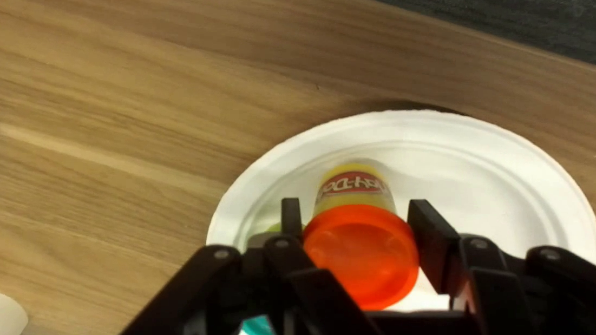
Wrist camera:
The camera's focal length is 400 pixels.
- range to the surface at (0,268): 0.30 m
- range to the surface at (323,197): 0.18 m
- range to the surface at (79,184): 0.25 m
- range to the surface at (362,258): 0.16 m
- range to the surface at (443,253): 0.13 m
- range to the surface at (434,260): 0.14 m
